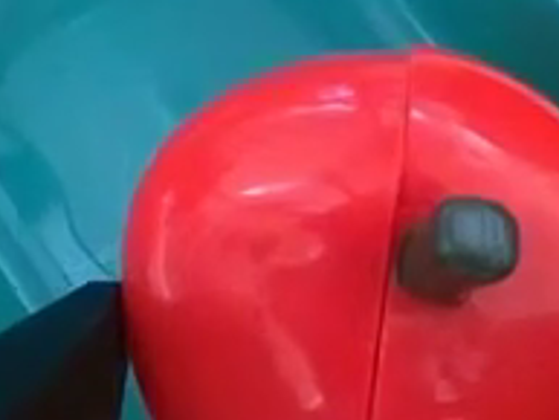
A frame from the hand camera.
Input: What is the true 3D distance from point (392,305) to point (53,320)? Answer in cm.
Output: 3.4cm.
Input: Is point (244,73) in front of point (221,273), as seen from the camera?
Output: No.
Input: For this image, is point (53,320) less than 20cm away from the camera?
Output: Yes.
